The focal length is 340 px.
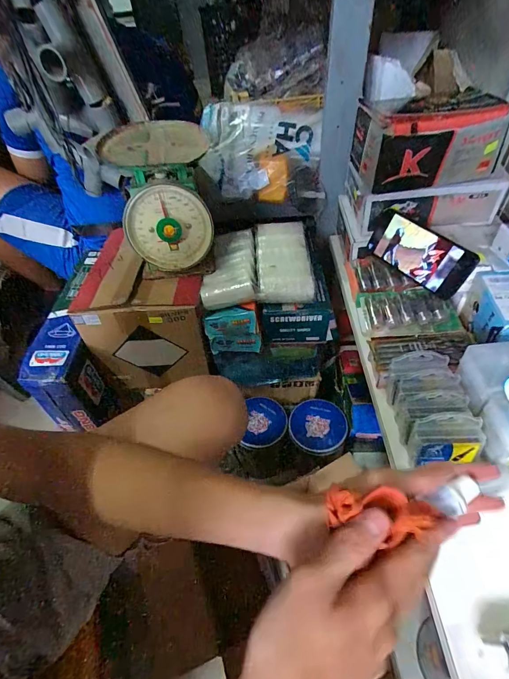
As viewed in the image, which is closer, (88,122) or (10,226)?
(88,122)

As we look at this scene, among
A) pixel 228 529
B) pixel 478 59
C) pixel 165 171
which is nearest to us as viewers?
pixel 228 529

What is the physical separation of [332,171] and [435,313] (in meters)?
0.376

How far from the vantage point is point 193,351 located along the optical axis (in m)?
0.624

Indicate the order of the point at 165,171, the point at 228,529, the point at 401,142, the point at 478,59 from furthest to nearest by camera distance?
1. the point at 478,59
2. the point at 165,171
3. the point at 401,142
4. the point at 228,529

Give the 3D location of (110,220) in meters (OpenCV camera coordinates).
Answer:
(-0.354, -0.292, 0.836)

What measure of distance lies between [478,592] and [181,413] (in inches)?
13.73

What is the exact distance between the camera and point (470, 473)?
283mm

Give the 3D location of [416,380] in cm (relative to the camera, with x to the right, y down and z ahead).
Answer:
(20.4, 5.2, 42.6)

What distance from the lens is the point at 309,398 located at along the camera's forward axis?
738 millimetres

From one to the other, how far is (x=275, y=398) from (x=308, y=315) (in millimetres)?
230

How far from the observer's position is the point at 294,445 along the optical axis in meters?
0.661

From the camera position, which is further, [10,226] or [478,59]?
[10,226]

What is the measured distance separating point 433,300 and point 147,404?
1.436ft

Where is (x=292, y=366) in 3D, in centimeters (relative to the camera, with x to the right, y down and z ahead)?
(7.5, 5.4, 67.2)

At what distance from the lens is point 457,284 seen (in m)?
0.502

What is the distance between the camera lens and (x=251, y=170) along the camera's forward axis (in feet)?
2.276

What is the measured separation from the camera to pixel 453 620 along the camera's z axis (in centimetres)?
31.5

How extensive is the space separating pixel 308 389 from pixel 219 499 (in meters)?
0.464

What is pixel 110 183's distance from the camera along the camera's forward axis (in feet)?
2.294

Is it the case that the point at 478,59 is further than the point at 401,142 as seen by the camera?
Yes

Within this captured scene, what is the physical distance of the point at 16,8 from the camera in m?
0.493

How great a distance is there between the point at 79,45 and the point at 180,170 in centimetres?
23.9
